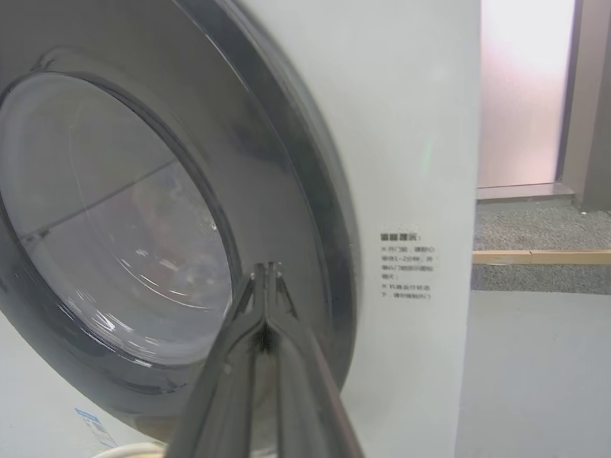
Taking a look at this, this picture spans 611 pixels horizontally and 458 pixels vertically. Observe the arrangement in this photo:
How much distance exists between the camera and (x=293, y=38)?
16.1 centimetres

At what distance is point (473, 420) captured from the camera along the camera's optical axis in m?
0.59

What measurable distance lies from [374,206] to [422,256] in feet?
0.14

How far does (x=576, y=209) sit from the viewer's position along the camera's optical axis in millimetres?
956

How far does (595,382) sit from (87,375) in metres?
0.85

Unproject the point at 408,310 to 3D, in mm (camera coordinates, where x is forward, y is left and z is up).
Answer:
(214, -66, -53)

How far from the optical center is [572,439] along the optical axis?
1.750ft

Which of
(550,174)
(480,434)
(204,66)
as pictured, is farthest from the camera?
(550,174)

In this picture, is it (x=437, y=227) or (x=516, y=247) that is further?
(x=516, y=247)

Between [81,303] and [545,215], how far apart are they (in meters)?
1.14

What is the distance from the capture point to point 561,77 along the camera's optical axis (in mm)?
923

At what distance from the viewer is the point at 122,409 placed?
0.34 meters

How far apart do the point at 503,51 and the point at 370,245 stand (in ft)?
3.33

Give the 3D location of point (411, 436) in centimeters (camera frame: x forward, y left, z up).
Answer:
(26.6, -8.7, -17.1)

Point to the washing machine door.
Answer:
(116, 222)

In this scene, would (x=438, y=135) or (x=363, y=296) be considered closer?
(x=438, y=135)

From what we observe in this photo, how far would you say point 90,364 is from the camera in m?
0.35

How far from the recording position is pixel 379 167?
180 mm
